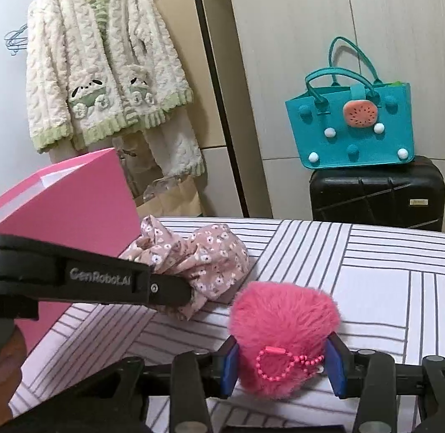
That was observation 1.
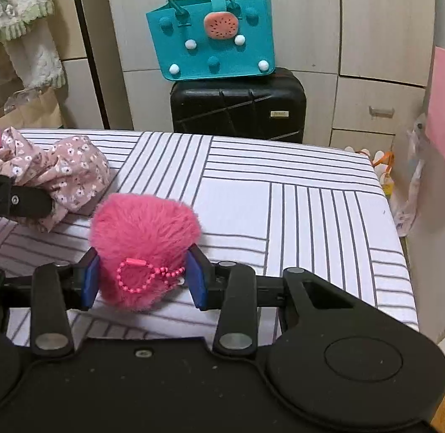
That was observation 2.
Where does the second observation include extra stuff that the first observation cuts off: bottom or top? bottom
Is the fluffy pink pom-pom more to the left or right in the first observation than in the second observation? right
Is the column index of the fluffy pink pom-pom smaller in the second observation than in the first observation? yes
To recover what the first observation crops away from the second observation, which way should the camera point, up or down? down
